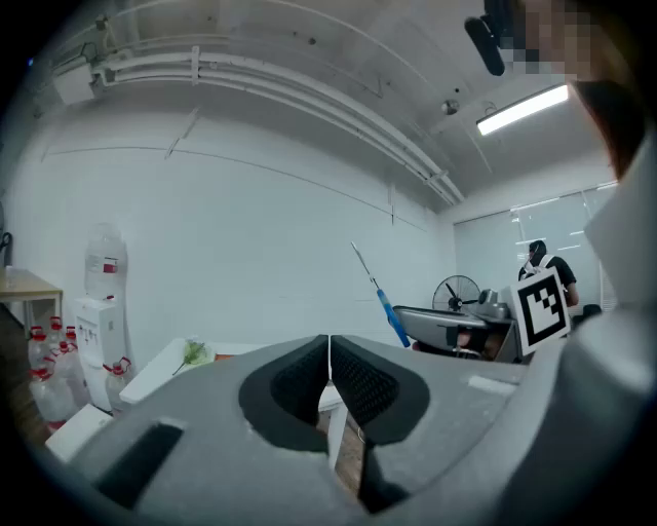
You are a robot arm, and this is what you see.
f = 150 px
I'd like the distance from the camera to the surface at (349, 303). 1.48 m
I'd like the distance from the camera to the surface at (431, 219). 2.55 m
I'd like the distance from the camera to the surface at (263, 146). 1.25 m
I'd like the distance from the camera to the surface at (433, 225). 2.56 m
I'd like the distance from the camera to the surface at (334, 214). 1.52 m
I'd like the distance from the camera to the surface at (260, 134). 1.24 m
